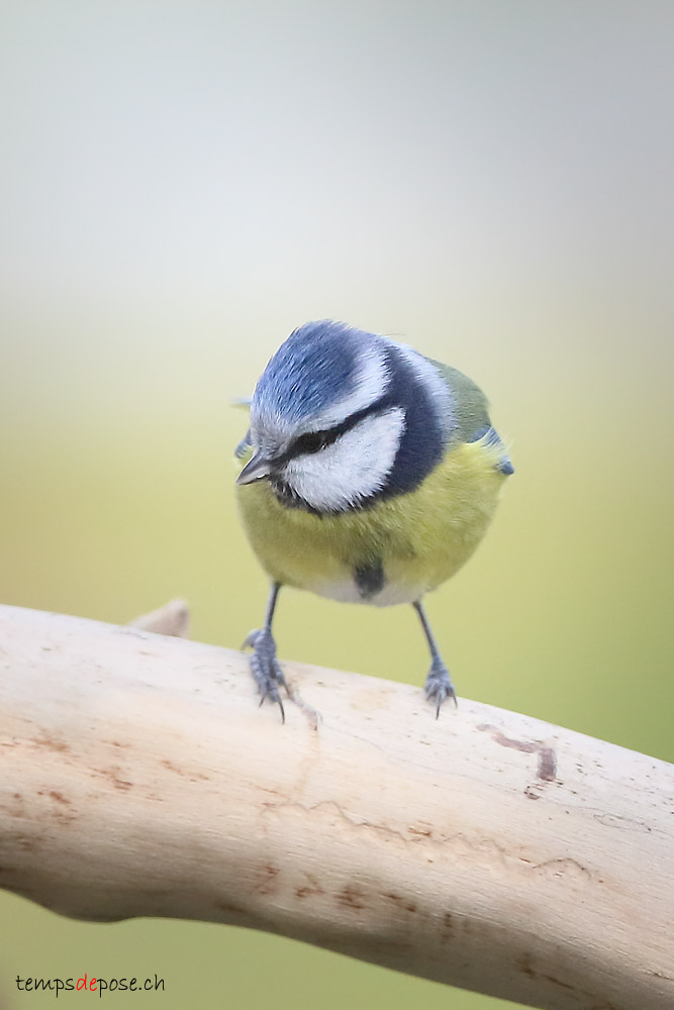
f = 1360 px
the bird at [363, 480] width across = 4.9 centimeters
